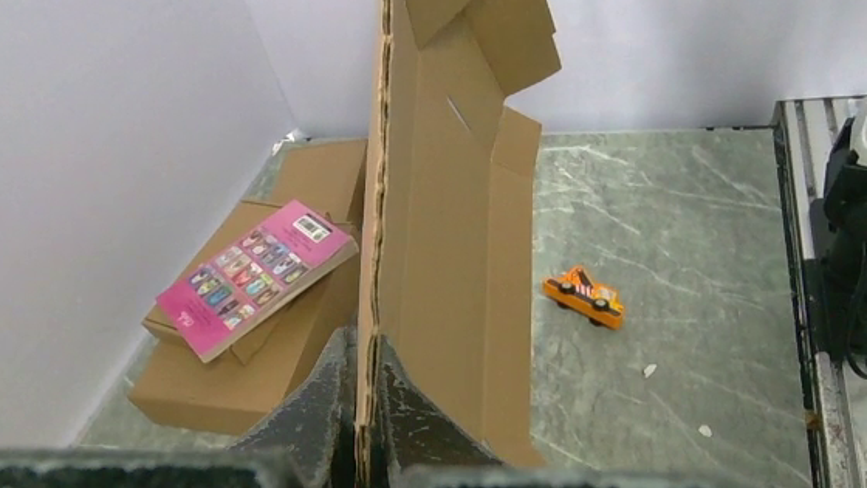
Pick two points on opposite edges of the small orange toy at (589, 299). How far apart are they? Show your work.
True size ~ 7.9 cm
Endpoints: (558, 277), (621, 322)
Size in the image = sqrt((621 - 558)**2 + (322 - 277)**2) = 77 px
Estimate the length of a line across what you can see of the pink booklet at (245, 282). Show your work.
True size ~ 19.6 cm
Endpoints: (180, 331), (328, 221)
Size in the image = sqrt((328 - 180)**2 + (331 - 221)**2) = 184 px
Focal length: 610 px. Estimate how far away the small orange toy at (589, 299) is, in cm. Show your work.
Distance from the camera = focal length * true size / size in the image = 610 * 7.9 / 77 = 62.6 cm
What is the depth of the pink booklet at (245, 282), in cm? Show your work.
Distance from the camera = focal length * true size / size in the image = 610 * 19.6 / 184 = 65.0 cm
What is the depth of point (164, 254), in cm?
82.8
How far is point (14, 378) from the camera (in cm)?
64.9
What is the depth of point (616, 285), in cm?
63.5
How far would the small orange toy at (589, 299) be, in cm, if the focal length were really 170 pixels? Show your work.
Distance from the camera = focal length * true size / size in the image = 170 * 7.9 / 77 = 17.4 cm
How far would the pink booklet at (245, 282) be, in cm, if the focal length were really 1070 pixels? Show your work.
Distance from the camera = focal length * true size / size in the image = 1070 * 19.6 / 184 = 114.0 cm
